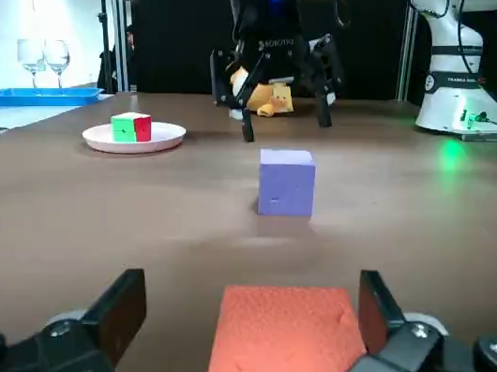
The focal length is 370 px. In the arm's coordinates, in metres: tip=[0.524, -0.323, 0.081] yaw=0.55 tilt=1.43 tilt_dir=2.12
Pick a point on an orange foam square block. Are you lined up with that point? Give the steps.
Orange foam square block: at (286, 333)
Going straight down, the gripper lands at: (254, 313)
Gap right in the picture ≈ 0.014 m
Gap up in the picture ≈ -0.012 m
Picture right, in the arm's axes = (cos(yaw), sin(yaw)) = (cos(0.55), sin(0.55)) = (0.853, 0.523)
Picture up, in the arm's axes = (-sin(yaw), cos(yaw)) = (-0.523, 0.853)
Move = gap right × picture right + gap up × picture up = 0.014 × (0.853, 0.523) + (-0.012) × (-0.523, 0.853) = (0.018, -0.003) m
Goal = tip + move = (0.524, -0.323) + (0.018, -0.003) = (0.542, -0.326) m
Distance to move = √(0.018² + (-0.003)²) = 0.018 m
Lined up (within 0.02 m)? 0.018 < 0.02, so yes
